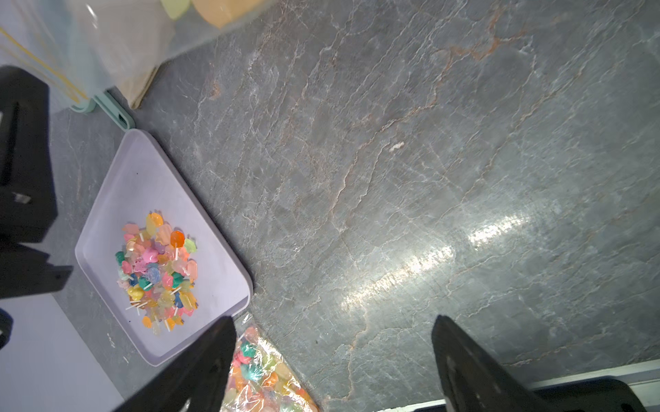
(1) How far must the arm move sideways so the gripper is aligned with the candies at [157, 271]? Round it.
Solution: left 28 centimeters
(2) In the direction the fingers point, how far is the candies at [157, 271] ahead of the jaws? Round it.
Solution: 22 centimeters
(3) How far away from the viewer does the lilac tray at [143, 171] sit? Round it.
Solution: 33 centimeters
(4) right of the claw: the lilac tray at [143, 171]? (yes/no)
Solution: no
